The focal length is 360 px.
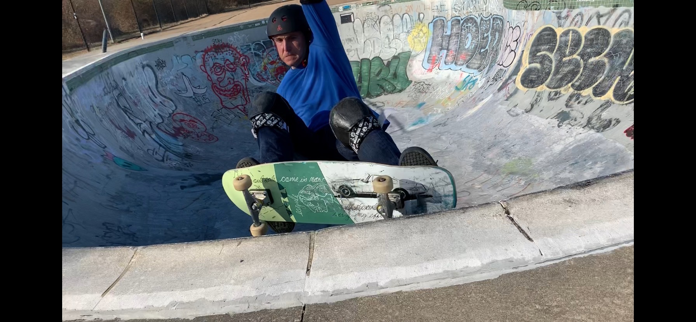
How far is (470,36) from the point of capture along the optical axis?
9828 mm

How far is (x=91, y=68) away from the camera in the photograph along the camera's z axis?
708cm

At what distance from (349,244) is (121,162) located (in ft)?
18.0

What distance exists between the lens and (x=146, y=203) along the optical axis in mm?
5402

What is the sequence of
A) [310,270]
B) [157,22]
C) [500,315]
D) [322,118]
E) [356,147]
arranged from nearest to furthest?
[500,315] < [310,270] < [356,147] < [322,118] < [157,22]

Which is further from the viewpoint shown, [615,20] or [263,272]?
[615,20]

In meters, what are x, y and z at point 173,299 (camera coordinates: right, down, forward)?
(-1.03, 0.81, 2.12)

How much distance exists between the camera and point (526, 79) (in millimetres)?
6703

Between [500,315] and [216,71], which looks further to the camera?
[216,71]

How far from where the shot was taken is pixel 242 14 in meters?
26.4

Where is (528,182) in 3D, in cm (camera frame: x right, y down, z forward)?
(248, 30, 498)

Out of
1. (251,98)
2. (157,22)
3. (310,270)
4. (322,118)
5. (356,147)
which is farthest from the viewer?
(157,22)

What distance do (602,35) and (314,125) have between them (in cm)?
475

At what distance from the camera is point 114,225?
468cm

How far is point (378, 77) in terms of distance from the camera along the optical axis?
37.2 feet

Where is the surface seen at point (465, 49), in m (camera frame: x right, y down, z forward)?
(3.15, -2.97, 9.69)

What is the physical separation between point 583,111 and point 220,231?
555cm

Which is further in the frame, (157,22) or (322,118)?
(157,22)

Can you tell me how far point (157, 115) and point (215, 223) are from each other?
178 inches

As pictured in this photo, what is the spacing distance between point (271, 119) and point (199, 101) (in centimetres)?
641

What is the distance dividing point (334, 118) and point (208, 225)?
2569 millimetres

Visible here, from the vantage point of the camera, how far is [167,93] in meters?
9.24

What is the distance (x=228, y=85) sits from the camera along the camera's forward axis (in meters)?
10.6
